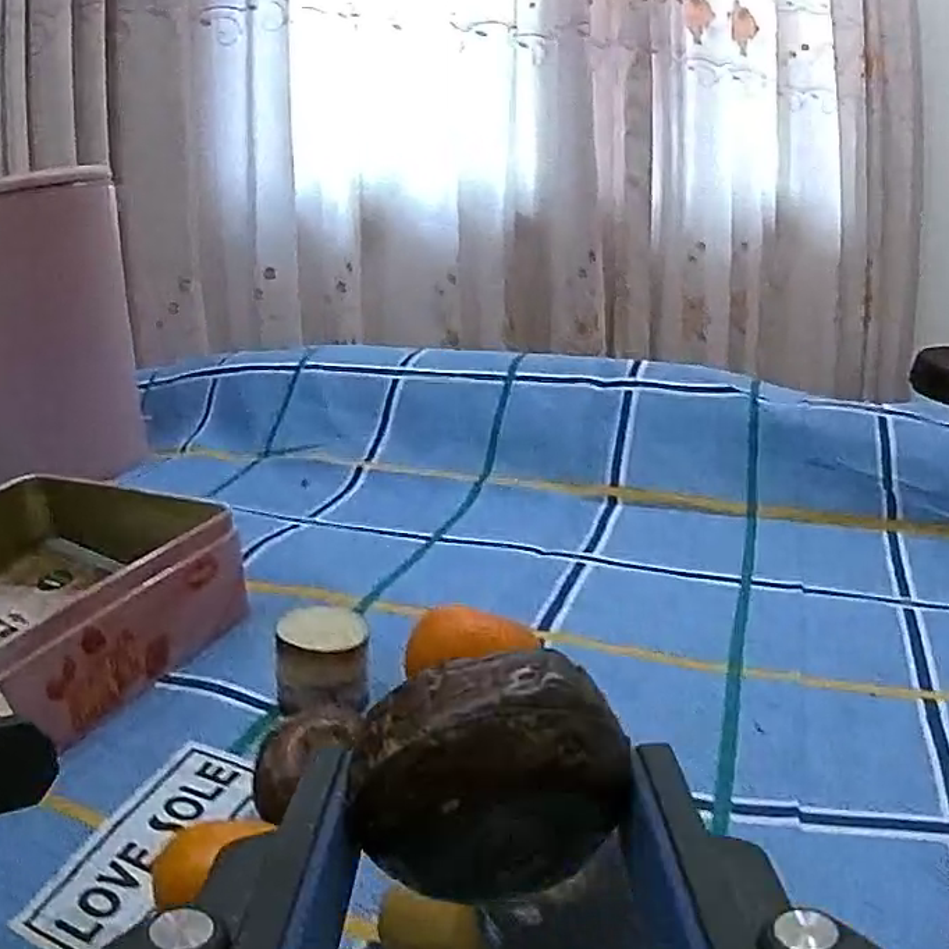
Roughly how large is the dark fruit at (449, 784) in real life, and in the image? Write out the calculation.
Physical size ≈ 3.7 cm
Edge pixels: (349, 800), (631, 756)
Apparent size = √((631 − 349)² + (800 − 756)²) = 285 px
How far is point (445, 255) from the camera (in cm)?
136.5
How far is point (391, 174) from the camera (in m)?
1.303
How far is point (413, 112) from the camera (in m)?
1.274
